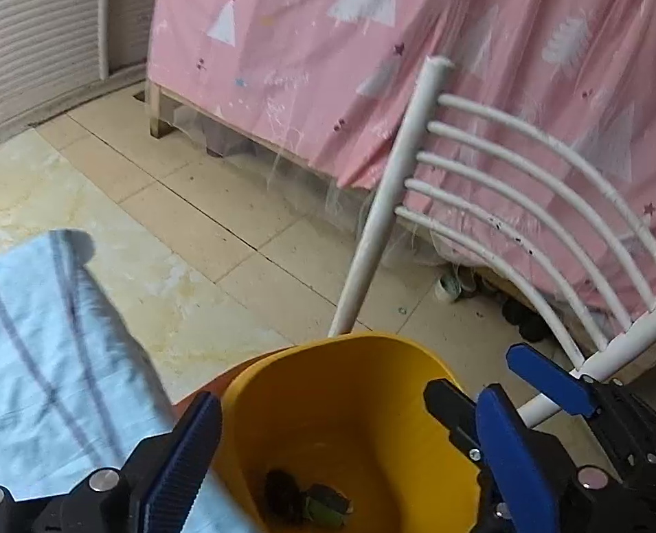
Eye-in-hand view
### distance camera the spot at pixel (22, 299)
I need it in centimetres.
Approx. 21.1 centimetres.

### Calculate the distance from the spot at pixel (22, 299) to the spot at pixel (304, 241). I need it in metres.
Approx. 1.203 metres.

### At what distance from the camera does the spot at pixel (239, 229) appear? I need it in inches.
Approx. 54.3 inches.

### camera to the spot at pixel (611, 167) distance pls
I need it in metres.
Approx. 0.894 metres.

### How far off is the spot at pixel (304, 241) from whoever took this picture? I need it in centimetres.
Approx. 140.5 centimetres.

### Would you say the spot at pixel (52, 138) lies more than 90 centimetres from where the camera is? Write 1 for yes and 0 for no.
1

